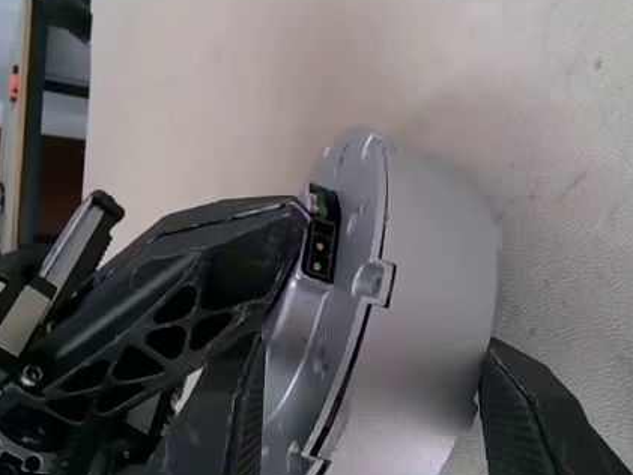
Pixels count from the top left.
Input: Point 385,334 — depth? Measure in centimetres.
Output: 9.6 cm.
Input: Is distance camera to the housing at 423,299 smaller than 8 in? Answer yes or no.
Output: Yes.
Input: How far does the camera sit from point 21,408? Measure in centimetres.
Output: 13.2 cm.
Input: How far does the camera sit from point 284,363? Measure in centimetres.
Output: 11.2 cm.
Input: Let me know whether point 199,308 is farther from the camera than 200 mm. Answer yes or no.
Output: No.
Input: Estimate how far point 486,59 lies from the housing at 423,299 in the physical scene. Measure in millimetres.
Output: 66 mm.
